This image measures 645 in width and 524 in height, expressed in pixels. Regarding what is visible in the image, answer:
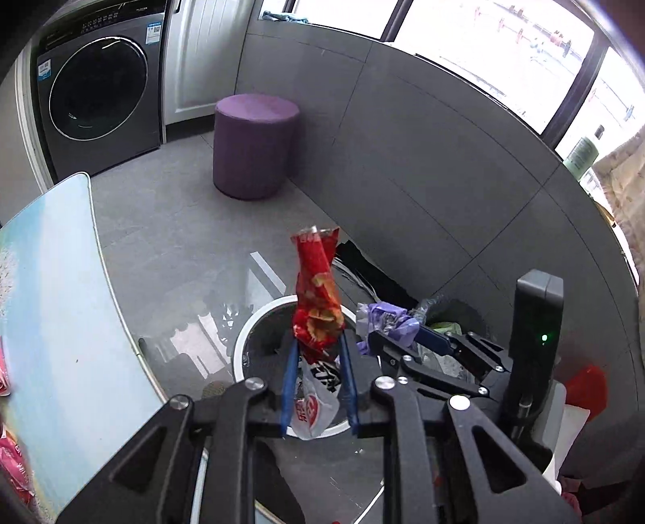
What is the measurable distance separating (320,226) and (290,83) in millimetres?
608

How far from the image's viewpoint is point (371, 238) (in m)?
0.871

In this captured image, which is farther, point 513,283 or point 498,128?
point 513,283

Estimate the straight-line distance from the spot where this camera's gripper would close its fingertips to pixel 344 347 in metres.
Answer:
0.027

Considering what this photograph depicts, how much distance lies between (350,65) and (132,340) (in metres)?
0.846

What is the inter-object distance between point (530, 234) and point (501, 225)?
8.8 cm

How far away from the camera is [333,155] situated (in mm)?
813

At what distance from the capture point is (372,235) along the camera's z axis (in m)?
0.863

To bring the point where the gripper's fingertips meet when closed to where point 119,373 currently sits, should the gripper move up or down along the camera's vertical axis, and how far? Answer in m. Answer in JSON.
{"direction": "down", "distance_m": 0.042}

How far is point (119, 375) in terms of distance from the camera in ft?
0.423

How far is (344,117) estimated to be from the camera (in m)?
0.697

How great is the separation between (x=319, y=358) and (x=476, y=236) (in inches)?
25.42

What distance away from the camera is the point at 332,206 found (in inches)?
37.04

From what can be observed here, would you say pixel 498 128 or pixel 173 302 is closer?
pixel 498 128

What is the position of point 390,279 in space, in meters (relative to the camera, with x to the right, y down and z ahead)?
(0.256, 0.029, 0.868)

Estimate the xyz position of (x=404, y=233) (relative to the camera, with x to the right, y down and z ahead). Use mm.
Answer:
(274, -123, 755)

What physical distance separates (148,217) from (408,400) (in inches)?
38.04

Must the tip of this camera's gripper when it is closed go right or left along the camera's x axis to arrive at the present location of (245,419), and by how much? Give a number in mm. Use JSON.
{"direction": "left", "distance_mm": 22}

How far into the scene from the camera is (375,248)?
881 mm

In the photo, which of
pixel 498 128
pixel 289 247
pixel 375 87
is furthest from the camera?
pixel 289 247

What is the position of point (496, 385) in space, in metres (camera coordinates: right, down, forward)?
(0.117, 0.076, 0.120)

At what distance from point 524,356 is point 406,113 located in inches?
26.65

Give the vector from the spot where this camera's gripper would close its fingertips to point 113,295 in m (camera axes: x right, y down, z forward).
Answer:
(-0.179, -0.014, 0.029)

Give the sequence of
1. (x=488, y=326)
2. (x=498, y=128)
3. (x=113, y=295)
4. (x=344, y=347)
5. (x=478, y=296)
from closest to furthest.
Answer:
(x=344, y=347), (x=113, y=295), (x=498, y=128), (x=488, y=326), (x=478, y=296)

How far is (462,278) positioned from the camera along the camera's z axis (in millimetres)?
663

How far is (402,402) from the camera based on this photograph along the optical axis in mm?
68

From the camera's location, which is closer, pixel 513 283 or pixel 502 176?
pixel 502 176
